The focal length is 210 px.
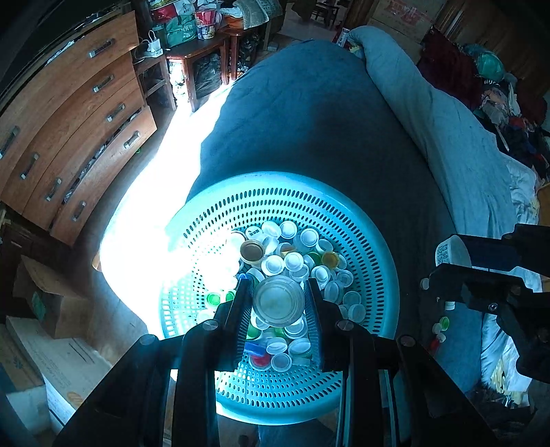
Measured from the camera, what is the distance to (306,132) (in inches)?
16.53

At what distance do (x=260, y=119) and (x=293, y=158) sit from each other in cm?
12.4

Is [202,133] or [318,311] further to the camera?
[202,133]

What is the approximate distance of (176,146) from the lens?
1.162ft

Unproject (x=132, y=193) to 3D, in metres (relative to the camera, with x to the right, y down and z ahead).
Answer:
(-0.249, -0.071, 0.306)

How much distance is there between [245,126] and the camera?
1.294 feet

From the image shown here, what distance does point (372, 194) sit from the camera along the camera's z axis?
40.2cm

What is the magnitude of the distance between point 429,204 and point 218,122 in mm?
562

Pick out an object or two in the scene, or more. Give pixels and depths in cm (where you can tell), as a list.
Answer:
- blue blanket (309, 113): 44.7 cm
- teal perforated basket (361, 220)
- clear round lid (278, 301)

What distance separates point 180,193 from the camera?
33.2 cm

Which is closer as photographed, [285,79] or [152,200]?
[152,200]

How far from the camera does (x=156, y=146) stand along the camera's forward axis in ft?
2.861

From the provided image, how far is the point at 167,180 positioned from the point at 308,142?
0.290 m

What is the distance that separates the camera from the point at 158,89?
807mm

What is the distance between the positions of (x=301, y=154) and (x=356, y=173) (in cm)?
12.4

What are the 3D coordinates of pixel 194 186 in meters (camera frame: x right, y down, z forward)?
(-0.138, -0.082, 0.339)

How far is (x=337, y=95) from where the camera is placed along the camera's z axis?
1.658 feet

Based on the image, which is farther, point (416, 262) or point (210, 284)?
point (416, 262)
